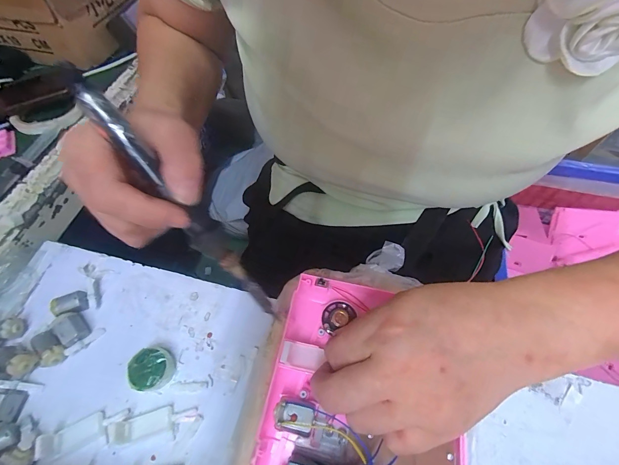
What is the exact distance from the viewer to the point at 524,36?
160mm

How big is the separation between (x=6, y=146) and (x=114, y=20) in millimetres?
269

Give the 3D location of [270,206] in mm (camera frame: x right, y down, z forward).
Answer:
(-52, -35, 400)

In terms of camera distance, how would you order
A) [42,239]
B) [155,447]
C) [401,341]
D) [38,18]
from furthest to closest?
[38,18], [42,239], [155,447], [401,341]

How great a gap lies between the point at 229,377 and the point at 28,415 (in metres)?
0.16

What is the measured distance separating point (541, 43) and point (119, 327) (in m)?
0.37

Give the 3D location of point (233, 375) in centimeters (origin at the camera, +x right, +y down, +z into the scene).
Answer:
(-6.5, 12.2, 25.6)

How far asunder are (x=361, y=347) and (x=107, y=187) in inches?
6.44

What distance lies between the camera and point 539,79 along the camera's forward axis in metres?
0.17

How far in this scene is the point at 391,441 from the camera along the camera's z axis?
0.568ft

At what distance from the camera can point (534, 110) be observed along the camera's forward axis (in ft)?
0.57

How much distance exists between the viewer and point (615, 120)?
175 millimetres

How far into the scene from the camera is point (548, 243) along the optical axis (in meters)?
0.74

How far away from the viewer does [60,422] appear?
0.790 ft

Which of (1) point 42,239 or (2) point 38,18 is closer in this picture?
(1) point 42,239

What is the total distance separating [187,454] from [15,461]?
119 mm

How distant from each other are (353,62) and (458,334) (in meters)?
0.17

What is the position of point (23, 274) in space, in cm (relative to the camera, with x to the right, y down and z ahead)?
(-28.5, 4.2, 29.9)

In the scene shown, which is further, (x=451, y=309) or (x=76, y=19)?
(x=76, y=19)

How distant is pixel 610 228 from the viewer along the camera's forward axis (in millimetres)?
698

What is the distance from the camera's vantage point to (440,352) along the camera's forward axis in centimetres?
15.9

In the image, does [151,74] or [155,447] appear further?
[151,74]

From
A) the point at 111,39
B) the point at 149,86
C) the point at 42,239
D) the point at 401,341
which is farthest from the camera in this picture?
the point at 111,39
